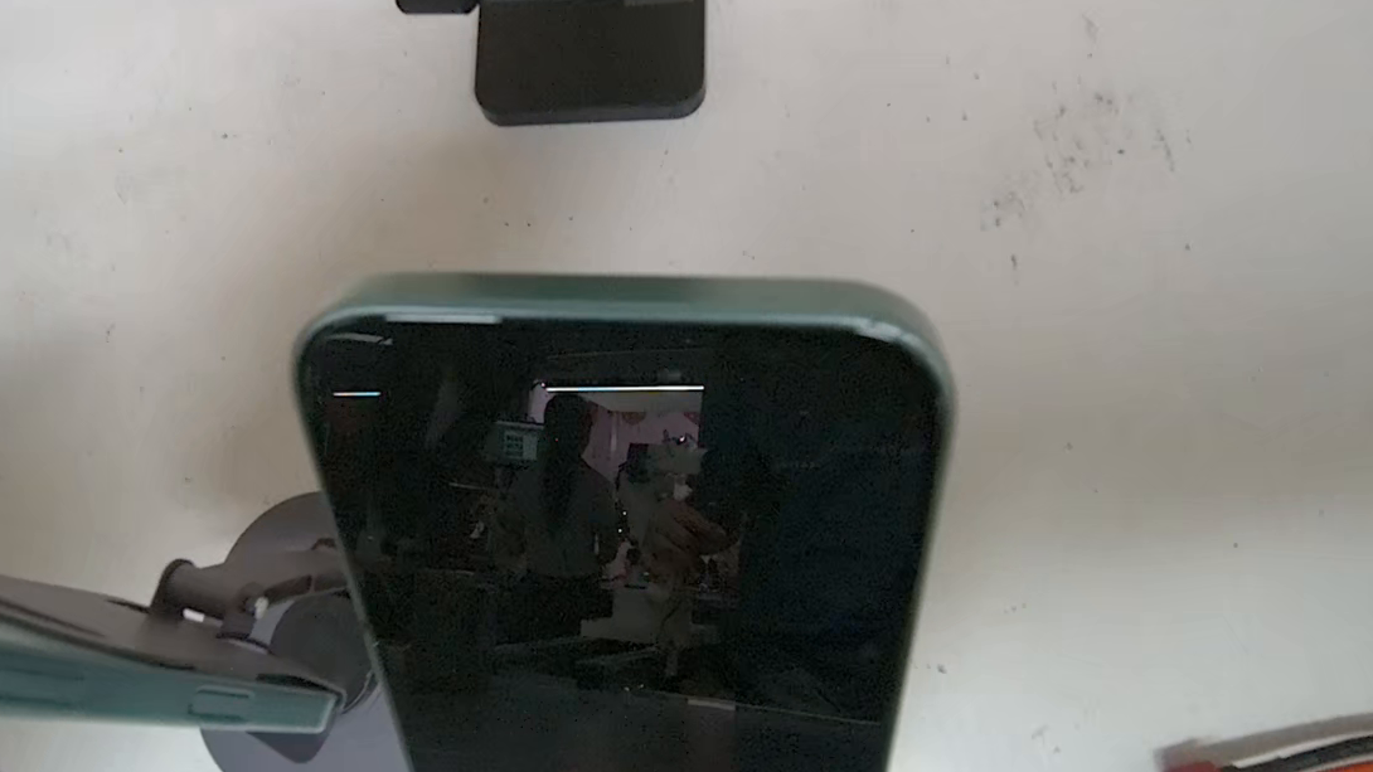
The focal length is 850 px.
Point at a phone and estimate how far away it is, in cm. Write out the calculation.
Position in the image: (632, 608)
Edge pixels: (351, 582), (903, 680)
Apparent span = √((903 − 351)² + (680 − 582)²) = 561 px
Actual span ≈ 7.4 cm
Depth = focal length × actual span ÷ apparent span = 850 × 7.4 ÷ 561 = 11.2 cm
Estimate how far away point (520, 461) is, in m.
0.100
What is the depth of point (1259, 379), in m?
0.225
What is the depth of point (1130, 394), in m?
0.229
